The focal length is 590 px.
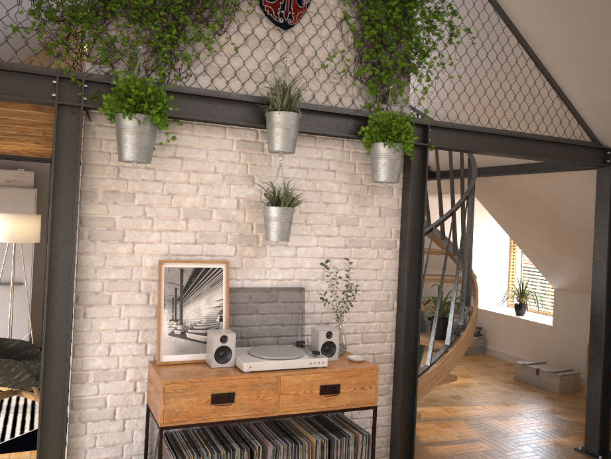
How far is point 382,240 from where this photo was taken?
13.1 feet

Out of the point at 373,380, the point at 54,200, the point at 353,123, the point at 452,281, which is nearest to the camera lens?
the point at 54,200

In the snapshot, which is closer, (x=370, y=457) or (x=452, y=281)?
(x=370, y=457)

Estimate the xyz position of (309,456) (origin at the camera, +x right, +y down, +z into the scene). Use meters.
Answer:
(0.02, 1.28, 3.35)

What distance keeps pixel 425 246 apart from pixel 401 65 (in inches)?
219

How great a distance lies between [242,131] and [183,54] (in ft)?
1.84

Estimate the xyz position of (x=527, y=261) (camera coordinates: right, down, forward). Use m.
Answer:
(3.28, 0.47, 8.70)

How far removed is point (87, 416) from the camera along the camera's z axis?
10.8 ft

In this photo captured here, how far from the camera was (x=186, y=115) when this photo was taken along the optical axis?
131 inches

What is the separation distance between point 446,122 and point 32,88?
2.64 m

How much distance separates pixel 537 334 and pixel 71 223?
629 cm

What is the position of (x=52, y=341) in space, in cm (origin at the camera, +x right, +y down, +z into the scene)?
(-134, 60, 315)

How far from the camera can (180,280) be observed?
3400mm

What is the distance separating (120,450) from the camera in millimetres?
3358

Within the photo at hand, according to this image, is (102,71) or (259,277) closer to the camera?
(102,71)

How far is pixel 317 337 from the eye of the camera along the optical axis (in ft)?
11.6

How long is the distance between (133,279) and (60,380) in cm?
64

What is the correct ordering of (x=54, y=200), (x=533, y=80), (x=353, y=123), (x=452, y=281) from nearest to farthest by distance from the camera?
1. (x=54, y=200)
2. (x=353, y=123)
3. (x=533, y=80)
4. (x=452, y=281)

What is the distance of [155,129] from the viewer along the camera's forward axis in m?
3.14

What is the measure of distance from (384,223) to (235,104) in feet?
4.23

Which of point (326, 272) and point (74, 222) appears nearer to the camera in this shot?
point (74, 222)

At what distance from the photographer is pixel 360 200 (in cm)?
392

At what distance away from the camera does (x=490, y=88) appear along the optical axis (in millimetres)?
5101
